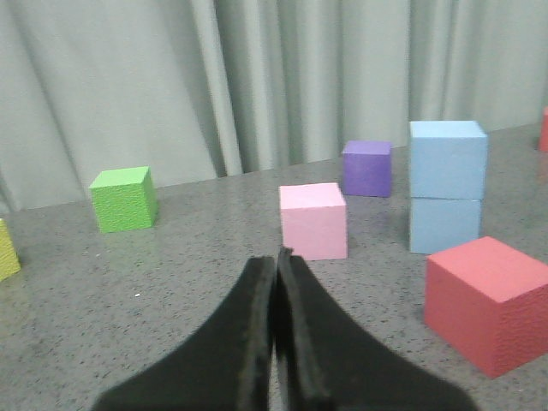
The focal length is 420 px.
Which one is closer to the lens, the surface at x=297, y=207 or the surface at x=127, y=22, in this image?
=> the surface at x=297, y=207
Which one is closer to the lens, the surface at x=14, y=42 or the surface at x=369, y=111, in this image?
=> the surface at x=14, y=42
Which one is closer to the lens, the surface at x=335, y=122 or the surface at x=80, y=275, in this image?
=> the surface at x=80, y=275
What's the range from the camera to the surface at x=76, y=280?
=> approx. 16.6 inches
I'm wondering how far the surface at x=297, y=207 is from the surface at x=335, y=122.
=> approx. 14.5 inches
